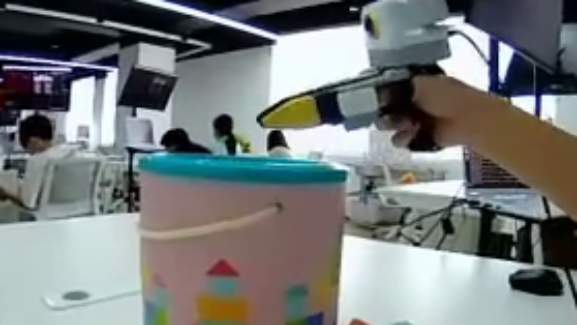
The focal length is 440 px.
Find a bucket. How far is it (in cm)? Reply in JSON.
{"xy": [238, 230], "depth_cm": 32.9}
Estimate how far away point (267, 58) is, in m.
5.957
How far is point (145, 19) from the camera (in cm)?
557.8
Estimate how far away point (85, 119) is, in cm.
590.7
